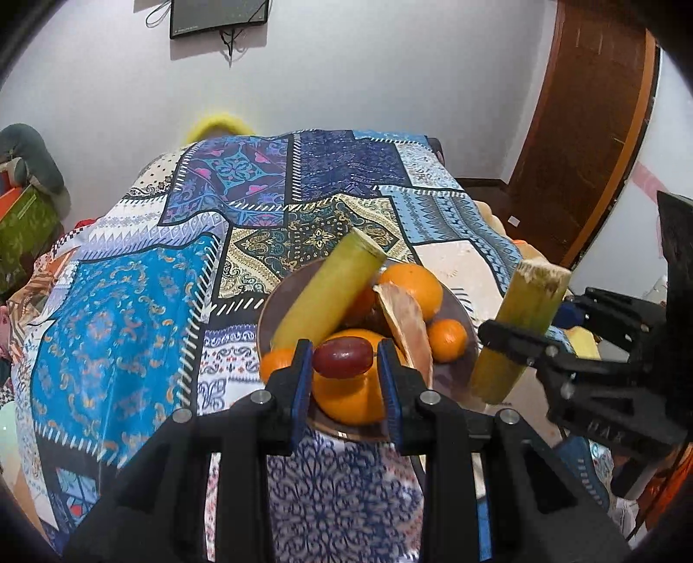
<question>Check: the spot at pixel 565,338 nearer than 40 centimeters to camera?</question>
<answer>Yes.</answer>
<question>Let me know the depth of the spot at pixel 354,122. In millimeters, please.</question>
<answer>1181 millimeters.</answer>
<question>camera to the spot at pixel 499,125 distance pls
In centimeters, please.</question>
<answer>146 centimeters.</answer>
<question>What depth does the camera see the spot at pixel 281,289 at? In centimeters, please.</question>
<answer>24 centimeters.</answer>
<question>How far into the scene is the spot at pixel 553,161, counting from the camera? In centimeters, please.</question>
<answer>134 centimeters.</answer>
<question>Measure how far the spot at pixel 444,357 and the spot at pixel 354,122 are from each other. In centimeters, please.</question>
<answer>130 centimeters.</answer>
